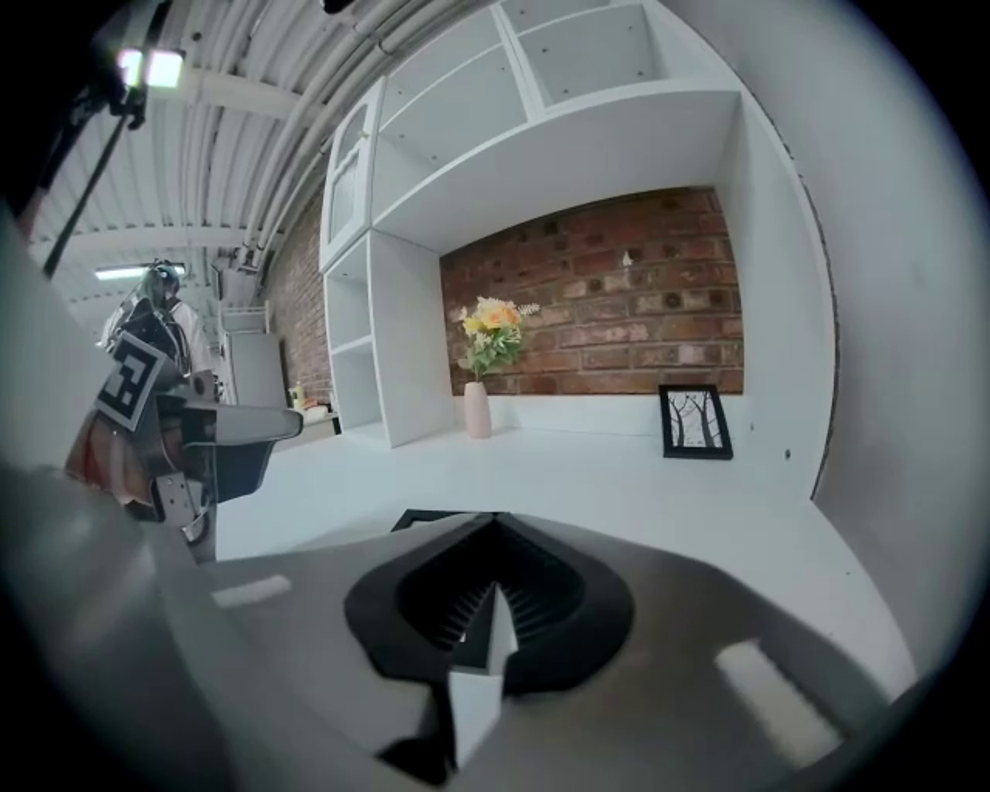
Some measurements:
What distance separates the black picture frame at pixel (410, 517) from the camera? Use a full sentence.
The black picture frame at pixel (410, 517) is at a depth of 231 mm.
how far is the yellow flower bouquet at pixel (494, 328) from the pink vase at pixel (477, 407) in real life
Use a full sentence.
The actual distance between the pink vase at pixel (477, 407) and the yellow flower bouquet at pixel (494, 328) is close to 177 mm.
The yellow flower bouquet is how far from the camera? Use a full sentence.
The range from the camera to the yellow flower bouquet is 412 mm.
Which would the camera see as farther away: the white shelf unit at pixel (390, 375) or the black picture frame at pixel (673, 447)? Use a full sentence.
Between the white shelf unit at pixel (390, 375) and the black picture frame at pixel (673, 447), the one lying at greater depth is the white shelf unit.
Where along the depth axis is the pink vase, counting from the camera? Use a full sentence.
Looking through the camera, the pink vase is about 503 mm away.
